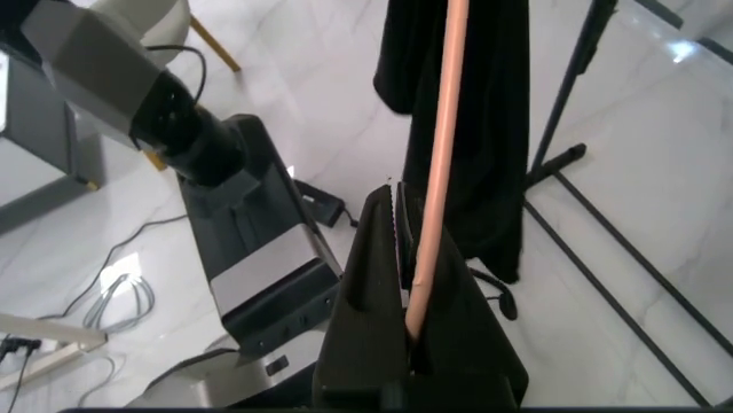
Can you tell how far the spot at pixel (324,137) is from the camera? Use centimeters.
137.0 centimeters
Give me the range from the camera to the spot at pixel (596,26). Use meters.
0.669 meters
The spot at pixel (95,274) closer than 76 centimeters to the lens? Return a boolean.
False
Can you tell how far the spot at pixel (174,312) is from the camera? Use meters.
1.162 meters
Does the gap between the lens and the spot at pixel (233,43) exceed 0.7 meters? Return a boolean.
True
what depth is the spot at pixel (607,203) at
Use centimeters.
106.7 centimeters
